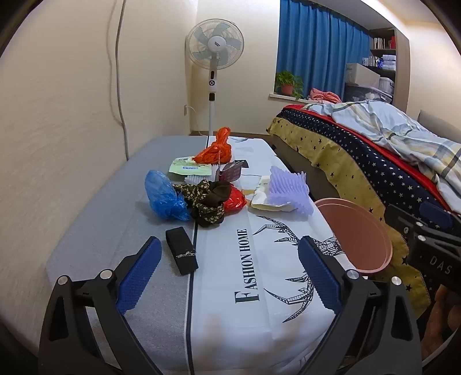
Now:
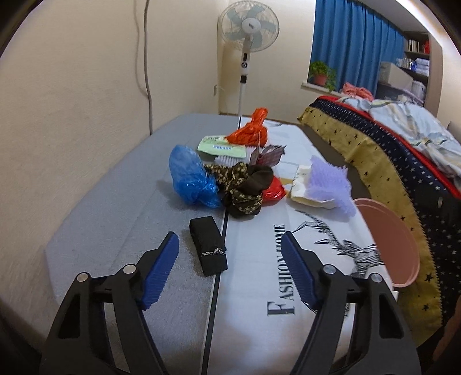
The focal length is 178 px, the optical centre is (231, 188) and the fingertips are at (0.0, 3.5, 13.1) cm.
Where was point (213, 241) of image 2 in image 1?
[185, 247]
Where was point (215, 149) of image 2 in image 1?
[185, 170]
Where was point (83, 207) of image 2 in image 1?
[75, 228]
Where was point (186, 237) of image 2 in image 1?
[164, 246]
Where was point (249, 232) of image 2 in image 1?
[215, 237]
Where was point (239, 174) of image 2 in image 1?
[203, 191]
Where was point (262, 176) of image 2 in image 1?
[222, 190]
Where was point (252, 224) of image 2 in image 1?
[218, 231]
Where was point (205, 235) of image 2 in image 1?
[178, 242]
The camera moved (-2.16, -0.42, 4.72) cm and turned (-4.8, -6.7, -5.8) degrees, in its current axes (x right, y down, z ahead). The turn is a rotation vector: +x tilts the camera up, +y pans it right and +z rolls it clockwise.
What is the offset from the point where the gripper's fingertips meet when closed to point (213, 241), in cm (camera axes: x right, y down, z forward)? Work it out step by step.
Match in image 1: (185, 247)
Lens distortion: too large to triangulate
Estimated depth ≈ 17.9 cm
Right of the camera ≈ -1.9 cm
Down from the camera ≈ 5.6 cm
Offset = (right, down, depth) - fingertips = (-1.9, 5.6, 17.9) - (0.0, 3.5, 13.1) = (-1.9, 2.1, 4.8) cm
If I closed now, would that point be between the fingertips? no
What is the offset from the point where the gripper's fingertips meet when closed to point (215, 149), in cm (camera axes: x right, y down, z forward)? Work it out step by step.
Match in image 1: (185, 170)
Lens distortion: small
With the camera's turn undone = (185, 170) rotated by (4.8, 6.7, 5.8) degrees = (209, 152)
Disparity in x = 209 - 215 = -6 px, too small to triangulate
Estimated depth ≈ 35.2 cm
Right of the camera ≈ -3.0 cm
Down from the camera ≈ -7.8 cm
Offset = (right, down, depth) - fingertips = (-3.0, -7.8, 35.2) - (0.0, 3.5, 13.1) = (-3.0, -11.3, 22.1) cm
If I closed now, would that point be between the fingertips? no
